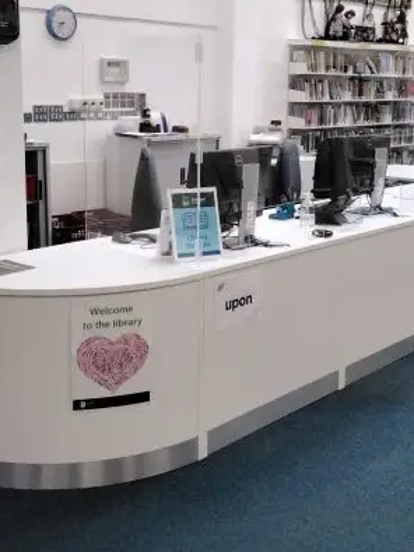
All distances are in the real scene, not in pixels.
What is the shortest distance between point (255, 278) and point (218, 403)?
1.80 feet

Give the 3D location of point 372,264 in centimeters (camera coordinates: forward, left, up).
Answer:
(389, -88, 6)

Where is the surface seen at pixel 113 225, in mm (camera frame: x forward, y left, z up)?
(4927, 626, 341)

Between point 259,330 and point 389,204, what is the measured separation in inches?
70.0

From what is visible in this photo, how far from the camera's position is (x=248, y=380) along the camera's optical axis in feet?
10.8

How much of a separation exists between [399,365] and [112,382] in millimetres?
2030

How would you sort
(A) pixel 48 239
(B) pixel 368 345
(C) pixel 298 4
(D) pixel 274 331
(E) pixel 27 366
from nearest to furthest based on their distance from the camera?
1. (E) pixel 27 366
2. (D) pixel 274 331
3. (B) pixel 368 345
4. (A) pixel 48 239
5. (C) pixel 298 4

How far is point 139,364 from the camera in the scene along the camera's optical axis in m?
2.89

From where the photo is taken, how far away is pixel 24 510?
9.23ft

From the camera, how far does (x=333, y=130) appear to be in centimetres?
766

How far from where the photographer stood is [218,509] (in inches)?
112

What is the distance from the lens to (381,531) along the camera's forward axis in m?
2.74

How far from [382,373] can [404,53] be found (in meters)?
5.40

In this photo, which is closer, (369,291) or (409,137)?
(369,291)

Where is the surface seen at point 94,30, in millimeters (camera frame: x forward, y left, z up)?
(5847, 924, 2014)

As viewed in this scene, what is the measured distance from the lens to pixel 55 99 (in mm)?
5692

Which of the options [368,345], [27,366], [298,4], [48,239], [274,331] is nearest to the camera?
[27,366]

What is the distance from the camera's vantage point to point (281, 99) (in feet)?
24.0

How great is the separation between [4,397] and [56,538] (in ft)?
1.77

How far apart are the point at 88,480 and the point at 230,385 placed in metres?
0.70

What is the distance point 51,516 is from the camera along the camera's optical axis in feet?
9.14

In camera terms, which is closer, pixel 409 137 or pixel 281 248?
pixel 281 248

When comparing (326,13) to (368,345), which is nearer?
(368,345)
